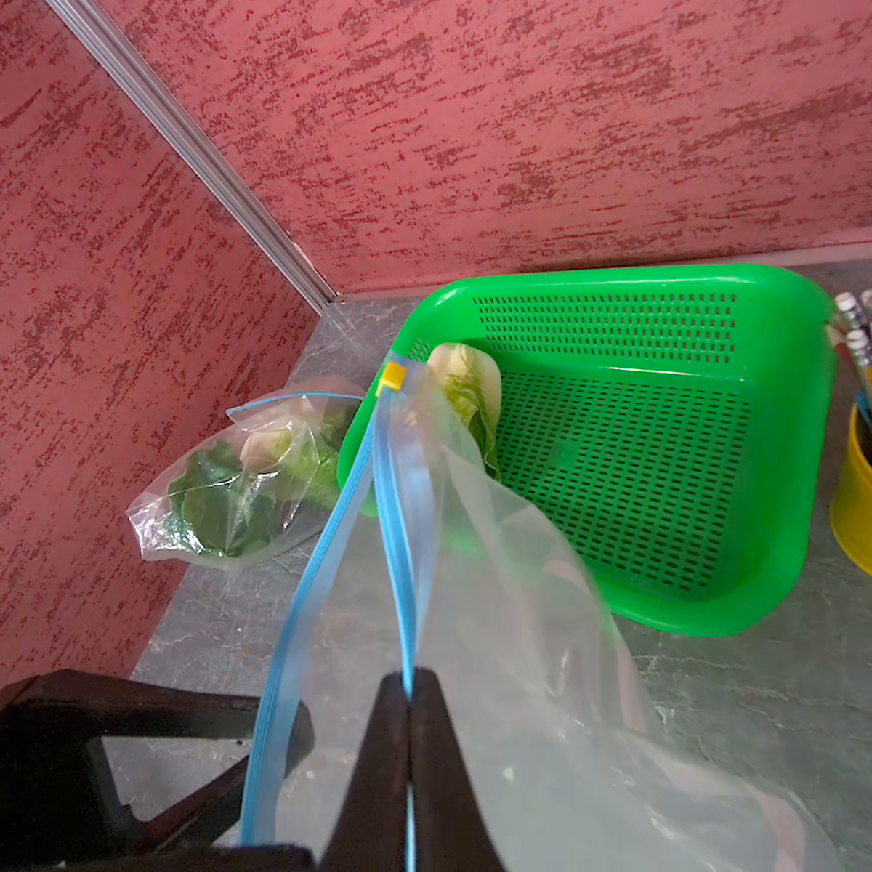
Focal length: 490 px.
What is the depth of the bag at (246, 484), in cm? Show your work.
True size ≈ 21.8 cm
Opposite edges: (133, 529), (338, 449)
Apparent size = sqrt((338 - 133)^2 + (529 - 449)^2) = 220 px
Distance = focal length * true size / apparent size = 490 * 21.8 / 220 = 48.6 cm
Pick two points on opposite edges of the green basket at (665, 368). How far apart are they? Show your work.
True size ≈ 27.4 cm
Opposite edges: (611, 269), (621, 615)
Apparent size = sqrt((621 - 611)^2 + (615 - 269)^2) = 346 px
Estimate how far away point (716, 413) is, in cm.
42.2
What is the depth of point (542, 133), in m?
0.485
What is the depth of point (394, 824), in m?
0.062
